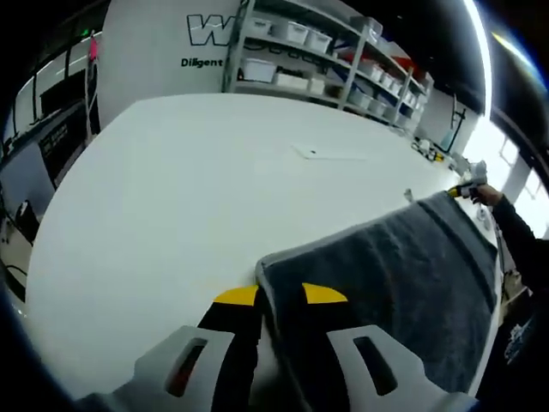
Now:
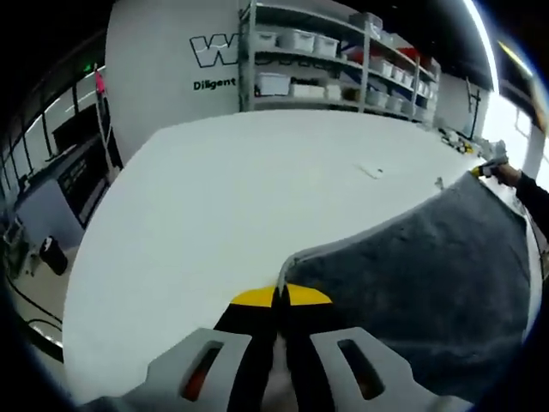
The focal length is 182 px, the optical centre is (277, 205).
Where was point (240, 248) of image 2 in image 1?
[173, 189]
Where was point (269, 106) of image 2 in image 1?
[250, 91]
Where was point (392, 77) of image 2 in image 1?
[380, 82]
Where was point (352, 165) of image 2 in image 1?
[293, 145]
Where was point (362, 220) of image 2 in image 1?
[278, 183]
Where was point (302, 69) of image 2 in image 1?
[290, 59]
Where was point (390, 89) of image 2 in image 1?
[376, 93]
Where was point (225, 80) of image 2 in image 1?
[212, 60]
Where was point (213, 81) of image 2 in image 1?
[200, 60]
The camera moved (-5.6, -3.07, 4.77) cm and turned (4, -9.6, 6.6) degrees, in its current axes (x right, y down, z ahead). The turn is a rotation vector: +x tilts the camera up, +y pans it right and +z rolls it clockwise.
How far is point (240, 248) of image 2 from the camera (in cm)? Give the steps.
Match in image 1: (173, 189)
Lens distortion: too large to triangulate
Estimated depth ≈ 15.7 cm
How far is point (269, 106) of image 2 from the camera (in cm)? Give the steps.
Match in image 1: (250, 91)
Lens distortion: too large to triangulate
Estimated depth ≈ 220.5 cm
